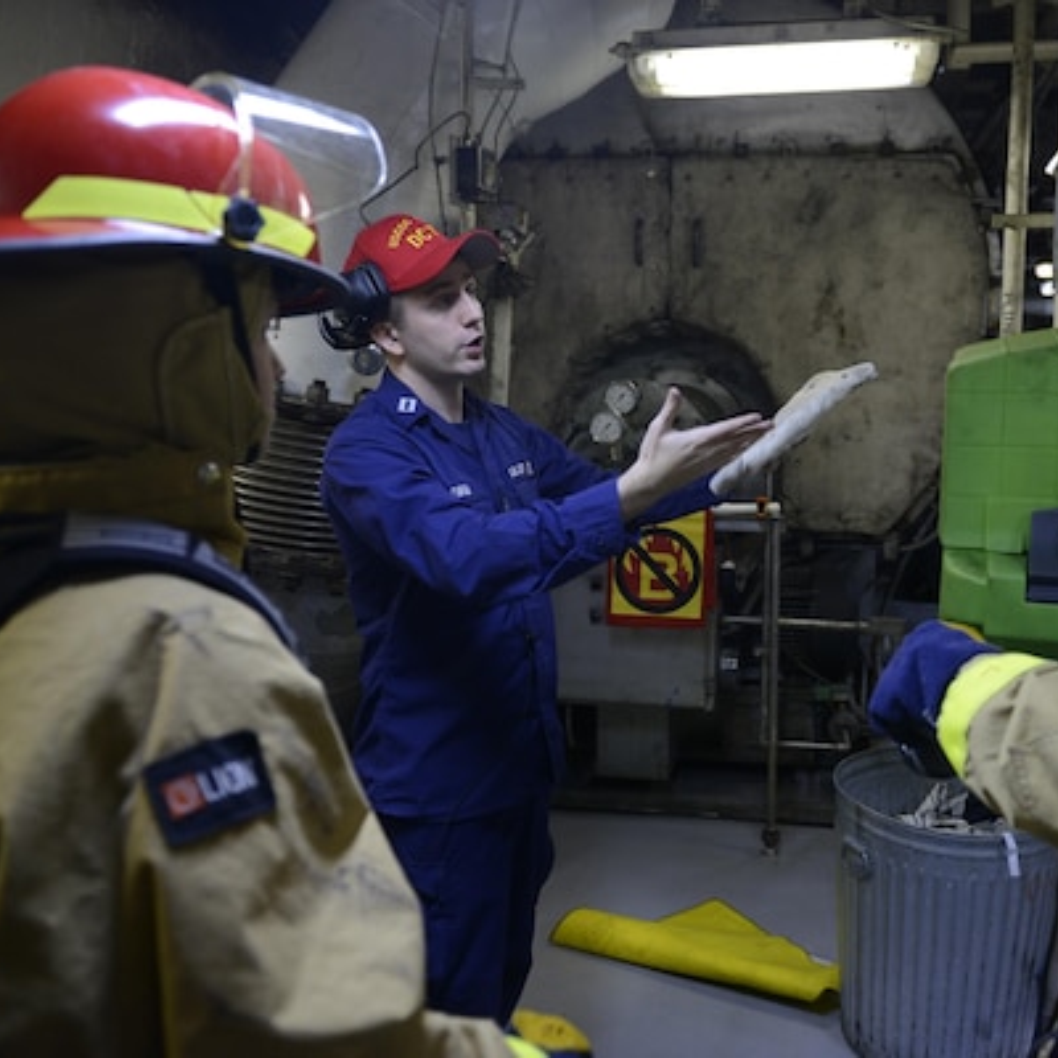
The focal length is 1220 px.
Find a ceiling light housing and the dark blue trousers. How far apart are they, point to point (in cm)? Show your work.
Ceiling light housing: pixel (778, 59), depth ~ 261.5 cm
Dark blue trousers: pixel (477, 903), depth ~ 167.0 cm
Gap in the image plane ~ 159.5 cm
Depth gap = 261.5 - 167.0 = 94.5 cm
Total distance = sqrt(gap in the image plane**2 + depth gap**2) = sqrt(159.5**2 + 94.5**2) = 185.4 cm
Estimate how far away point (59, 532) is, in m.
0.858
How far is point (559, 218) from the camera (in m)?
3.377
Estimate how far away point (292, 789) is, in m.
0.829
